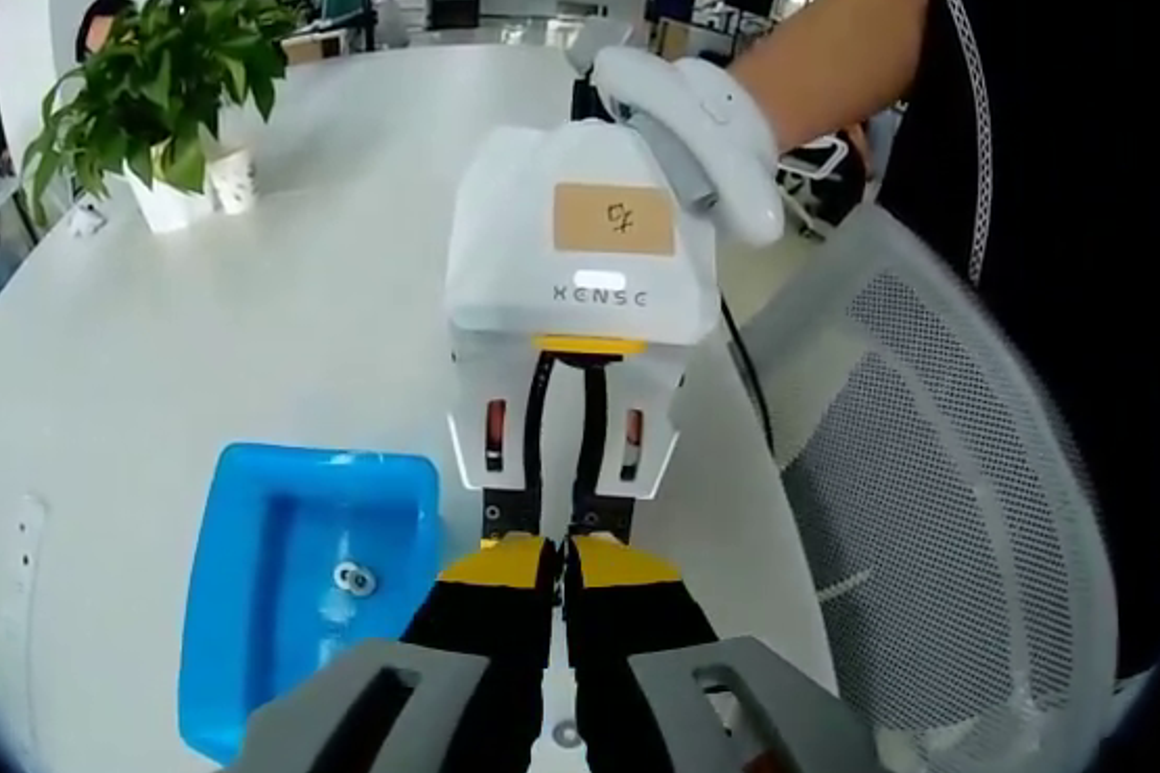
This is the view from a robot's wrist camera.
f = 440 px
Distance of the blue container from the lens in metres?
=> 0.207
What's the depth of the tan label in this frame in metres?
=> 0.089
What's the physical length of the tan label in metres?
=> 0.025
